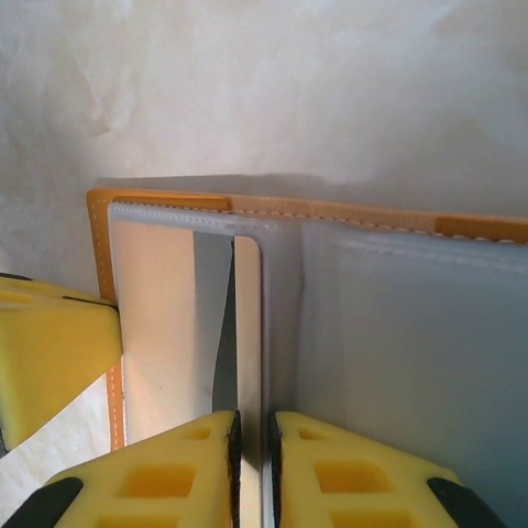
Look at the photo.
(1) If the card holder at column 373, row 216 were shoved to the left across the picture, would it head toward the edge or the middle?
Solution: The middle
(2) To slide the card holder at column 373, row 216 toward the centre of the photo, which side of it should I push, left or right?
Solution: Right
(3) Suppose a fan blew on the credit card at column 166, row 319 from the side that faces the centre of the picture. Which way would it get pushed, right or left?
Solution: Left
